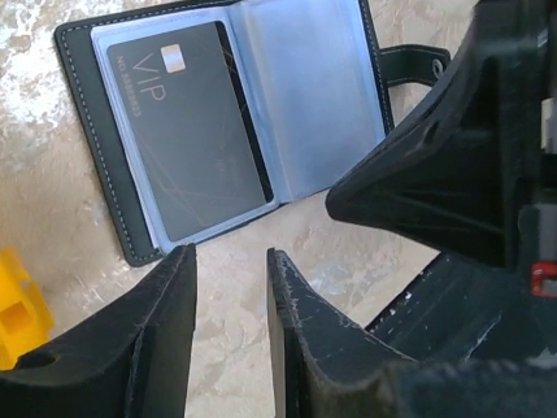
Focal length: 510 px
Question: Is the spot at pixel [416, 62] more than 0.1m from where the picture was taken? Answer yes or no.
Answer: Yes

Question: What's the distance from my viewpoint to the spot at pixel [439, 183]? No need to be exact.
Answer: By my estimate, the spot at pixel [439, 183] is 0.18m from the camera.

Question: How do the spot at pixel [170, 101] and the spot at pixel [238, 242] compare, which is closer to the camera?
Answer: Of the spot at pixel [170, 101] and the spot at pixel [238, 242], the one in front from the camera's view is the spot at pixel [170, 101].

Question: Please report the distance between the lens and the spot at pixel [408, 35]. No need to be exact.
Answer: The distance between the lens and the spot at pixel [408, 35] is 0.28m.

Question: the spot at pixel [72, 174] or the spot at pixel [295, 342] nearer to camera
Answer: In the comparison between the spot at pixel [72, 174] and the spot at pixel [295, 342], the closer to the camera is the spot at pixel [295, 342].

